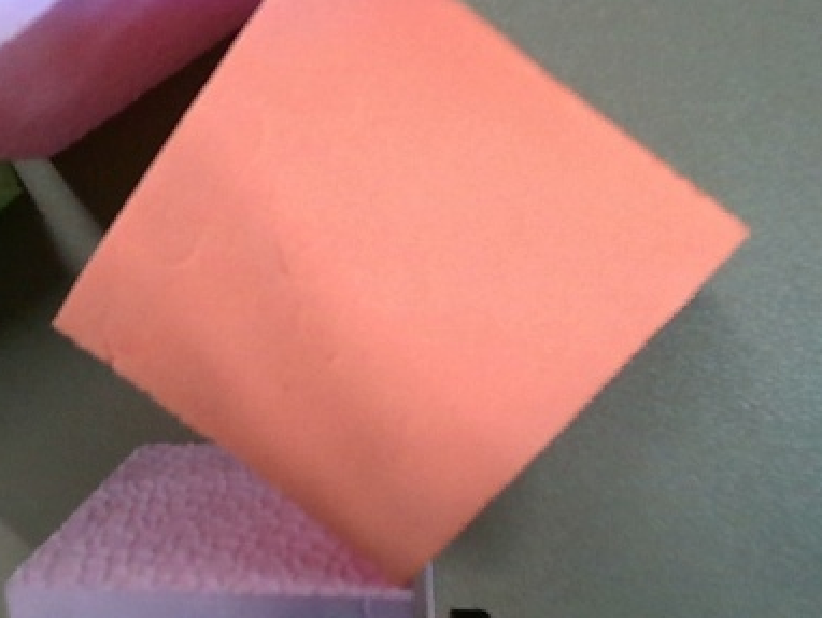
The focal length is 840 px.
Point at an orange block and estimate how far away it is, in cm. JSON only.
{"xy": [392, 255], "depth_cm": 9.8}
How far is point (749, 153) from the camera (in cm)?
14.4
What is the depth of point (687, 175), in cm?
14.6
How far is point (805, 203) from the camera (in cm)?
14.4
